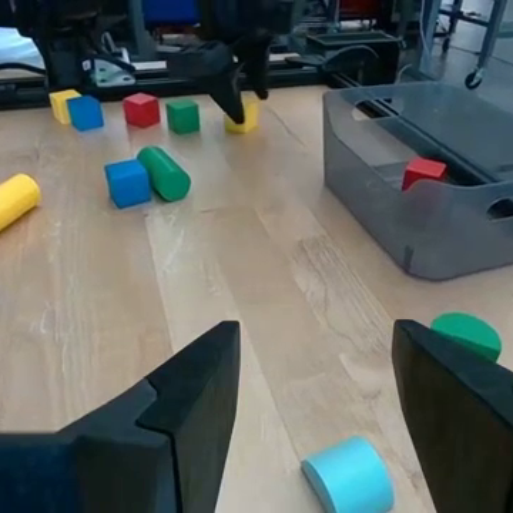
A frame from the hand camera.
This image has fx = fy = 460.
Query: If objects are stored in an array ordered by image column, with index 0 at the left, which gets index 0: the green block at (459, 325) or the green cylinder at (171, 180)?
a. the green block
b. the green cylinder
Result: b
Query: If a cord tied at the lens exactly reached the green cylinder at (171, 180), would it be too short for the green block at (459, 325)?
a. no
b. yes
Result: a
Query: To focus on the green block at (459, 325) instead of the blue cube at (126, 173), should a photographer set the lens farther or nearer?
a. nearer
b. farther
Result: a
Query: A horizontal scan of the image sees the green block at (459, 325) before the green cylinder at (171, 180). At which edge, right or left, does the scan finish?
a. left
b. right
Result: a
